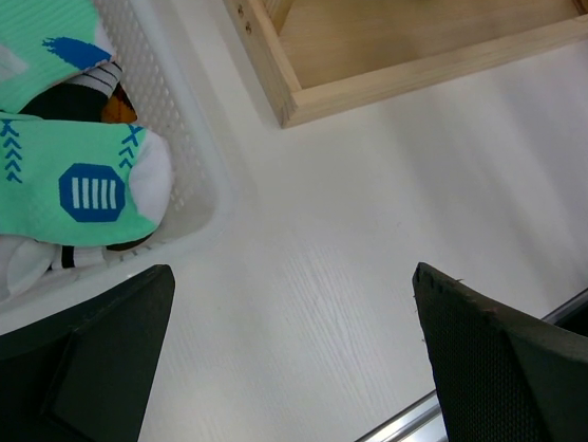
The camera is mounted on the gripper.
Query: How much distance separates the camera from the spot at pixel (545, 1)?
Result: Somewhere near 0.632 m.
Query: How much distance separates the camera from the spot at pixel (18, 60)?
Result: Somewhere near 0.288 m.
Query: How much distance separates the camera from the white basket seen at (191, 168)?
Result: Somewhere near 0.323 m.
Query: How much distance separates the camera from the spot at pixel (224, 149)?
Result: Somewhere near 0.419 m.
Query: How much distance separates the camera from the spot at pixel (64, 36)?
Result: Somewhere near 0.311 m.
